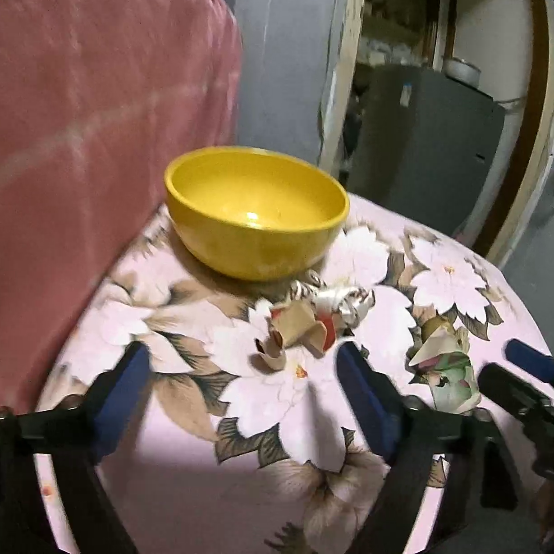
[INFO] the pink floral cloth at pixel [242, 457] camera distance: 10.7 cm
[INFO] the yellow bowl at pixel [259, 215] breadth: 10.9 cm
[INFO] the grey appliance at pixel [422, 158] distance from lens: 82.0 cm
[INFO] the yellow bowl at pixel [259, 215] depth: 25.9 cm
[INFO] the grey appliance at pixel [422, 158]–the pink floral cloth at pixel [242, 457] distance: 112.1 cm
